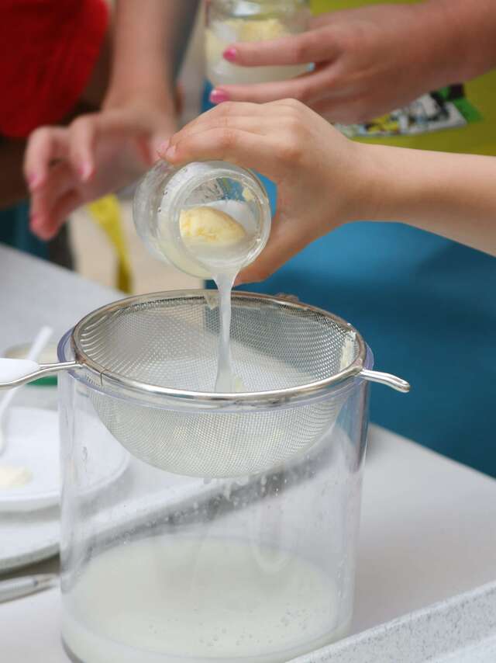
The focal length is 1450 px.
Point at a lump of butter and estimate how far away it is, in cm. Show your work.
Pixel: (210, 227)
Endpoints: (179, 220), (246, 234)
Size in the image = sqrt((246 - 179)**2 + (234 - 220)**2) = 68 px
Real size ~ 3.7 cm
Distance = focal length * real size / size in the image = 1450 * 3.7 / 68 = 78.9 cm
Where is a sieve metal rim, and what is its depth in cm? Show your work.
Pixel: (208, 396)
Endpoints: (70, 342), (363, 363)
Size in the image = sqrt((363 - 70)**2 + (363 - 342)**2) = 294 px
Real size ~ 15.0 cm
Distance = focal length * real size / size in the image = 1450 * 15.0 / 294 = 74.0 cm
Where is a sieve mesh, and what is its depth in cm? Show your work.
Pixel: (192, 366)
Endpoints: (78, 355), (343, 397)
Size in the image = sqrt((343 - 78)**2 + (397 - 355)**2) = 268 px
Real size ~ 15.4 cm
Distance = focal length * real size / size in the image = 1450 * 15.4 / 268 = 83.3 cm
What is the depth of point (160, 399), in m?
0.728
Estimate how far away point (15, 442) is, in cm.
95.7
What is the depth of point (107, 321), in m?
0.829
